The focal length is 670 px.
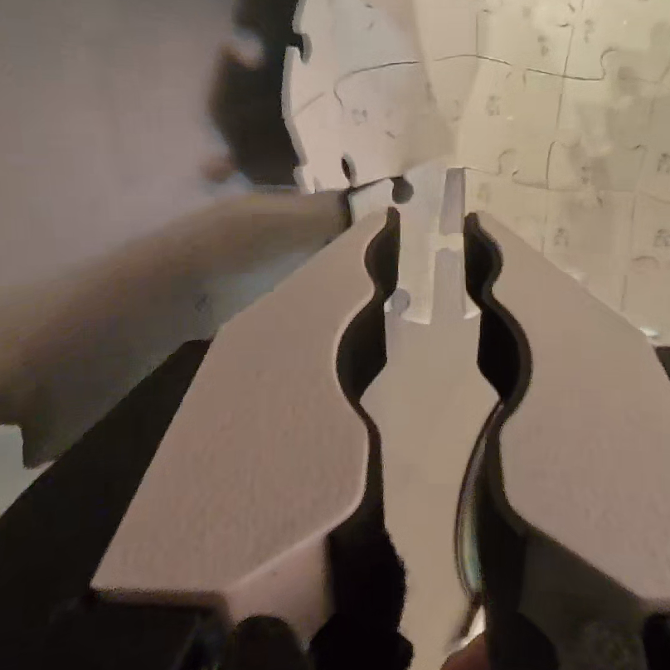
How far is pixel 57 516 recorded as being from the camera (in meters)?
0.077

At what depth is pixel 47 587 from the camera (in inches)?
2.79

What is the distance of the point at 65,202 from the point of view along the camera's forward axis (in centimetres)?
11.7

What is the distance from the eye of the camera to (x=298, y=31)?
0.124m

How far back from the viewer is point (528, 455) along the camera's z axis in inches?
3.02

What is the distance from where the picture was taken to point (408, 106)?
151 millimetres

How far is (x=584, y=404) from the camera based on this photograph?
82 mm
